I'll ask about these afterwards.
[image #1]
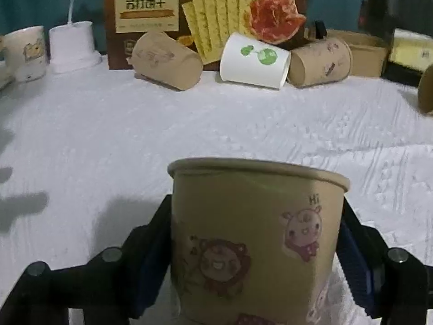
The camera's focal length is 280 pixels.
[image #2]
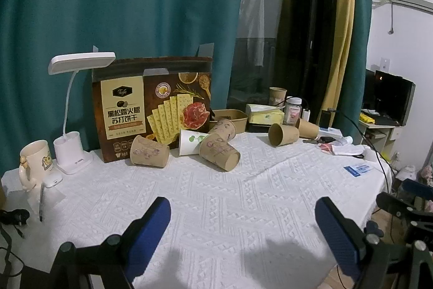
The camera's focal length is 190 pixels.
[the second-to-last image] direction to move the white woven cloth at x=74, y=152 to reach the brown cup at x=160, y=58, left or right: right
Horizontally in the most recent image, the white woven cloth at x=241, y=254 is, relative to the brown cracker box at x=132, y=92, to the right.
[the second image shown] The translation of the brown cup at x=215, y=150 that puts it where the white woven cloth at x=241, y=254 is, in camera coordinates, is 6.1 centimetres right, 15.2 centimetres down and 19.0 centimetres back.
